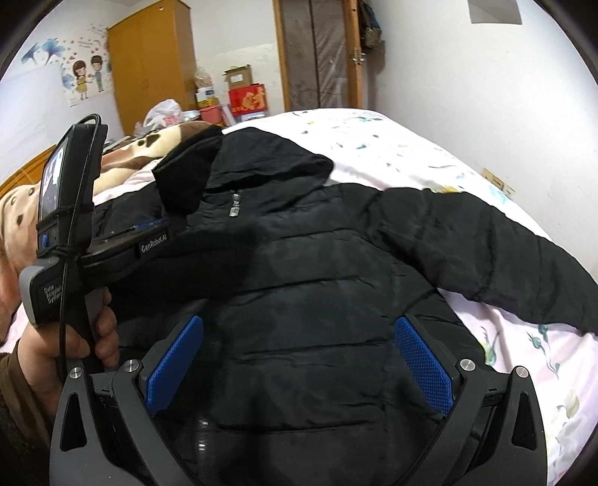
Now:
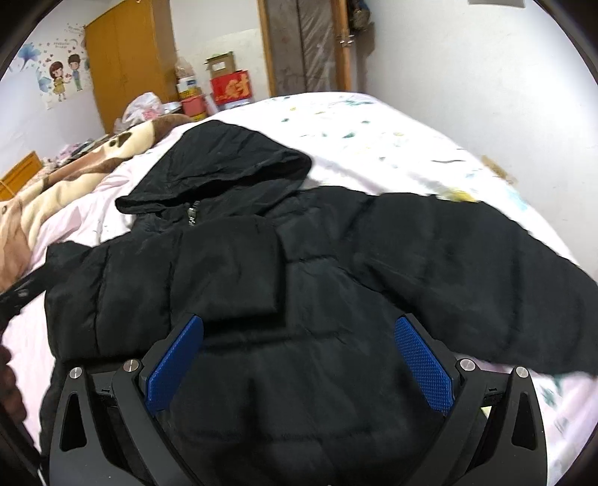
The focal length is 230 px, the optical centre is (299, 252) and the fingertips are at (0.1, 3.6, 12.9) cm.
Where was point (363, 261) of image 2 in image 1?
[375, 228]
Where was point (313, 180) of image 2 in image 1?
[333, 180]
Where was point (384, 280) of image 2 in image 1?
[390, 240]
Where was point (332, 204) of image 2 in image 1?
[351, 195]
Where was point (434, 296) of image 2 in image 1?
[426, 247]
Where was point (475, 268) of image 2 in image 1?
[457, 233]
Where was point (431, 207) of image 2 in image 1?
[426, 197]
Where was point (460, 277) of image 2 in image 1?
[445, 237]
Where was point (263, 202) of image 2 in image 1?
[296, 192]
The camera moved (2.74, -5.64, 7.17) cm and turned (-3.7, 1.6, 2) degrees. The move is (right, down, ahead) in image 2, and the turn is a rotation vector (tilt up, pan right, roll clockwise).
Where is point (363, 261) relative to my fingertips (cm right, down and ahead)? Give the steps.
Match in image 1: (375, 228)
Lens distortion: small
Corrected for the turn = (375, 228) rotated by (3.7, -1.6, -2) degrees = (367, 211)
Shift in y = 211 - 261 = -50 px
Pixels from centre = 211 - 252 = -41 px
Depth = (focal length × move down - pixels from centre × move ahead) / shift = (230 × (-5.64) - (-41) × 7.17) / (-50) = (-1297.2 - (-293.97)) / (-50) = -1003.23 / (-50) = 20.1 cm
Right of the camera ≈ 5.8 cm
Down from the camera ≈ 0.8 cm
Offset = (right, down, depth) - fingertips = (5.8, 0.8, 20.1) - (0.1, 3.6, 12.9) = (5.7, -2.8, 7.2) cm
Between the fingers? no
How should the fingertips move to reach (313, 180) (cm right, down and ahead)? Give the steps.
Match in image 1: (333, 180)
Lens distortion: too large to triangulate
Depth by eye ≈ 33.9 cm
Right of the camera ≈ 2.2 cm
Down from the camera ≈ -10.9 cm
Offset = (right, down, depth) - fingertips = (2.2, -10.9, 33.9) - (0.1, 3.6, 12.9) = (2.1, -14.5, 21.0) cm
Between the fingers? no
